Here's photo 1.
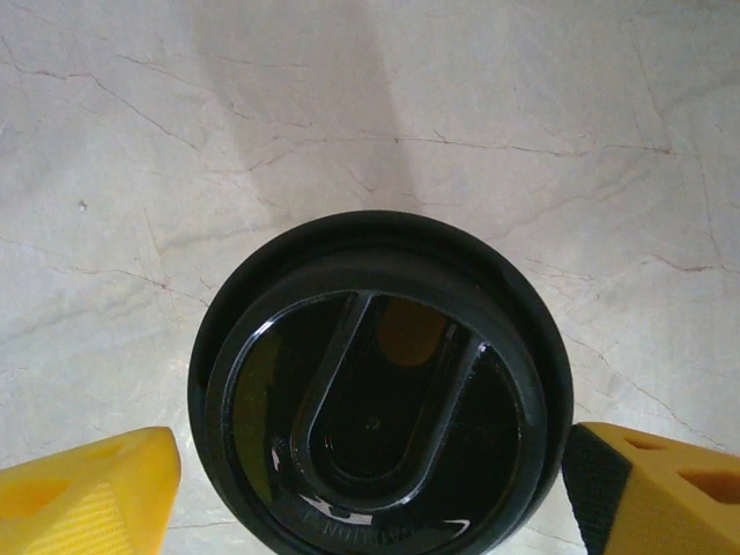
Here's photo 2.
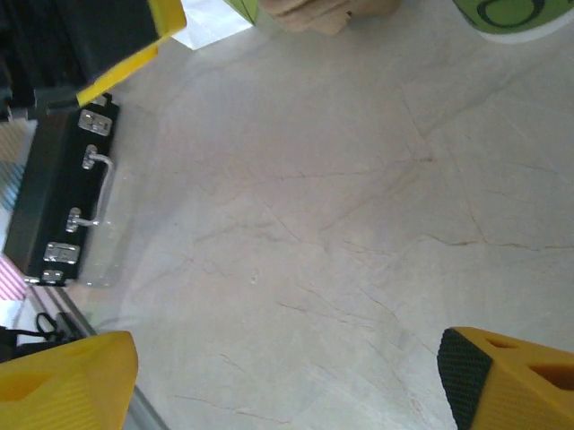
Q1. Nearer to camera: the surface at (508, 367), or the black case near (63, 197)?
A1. the surface at (508, 367)

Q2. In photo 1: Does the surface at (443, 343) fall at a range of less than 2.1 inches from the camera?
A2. no

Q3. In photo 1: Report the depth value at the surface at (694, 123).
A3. 7.6 inches

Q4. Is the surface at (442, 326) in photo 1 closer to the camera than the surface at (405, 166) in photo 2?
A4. yes

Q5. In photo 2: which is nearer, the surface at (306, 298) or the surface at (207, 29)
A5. the surface at (306, 298)

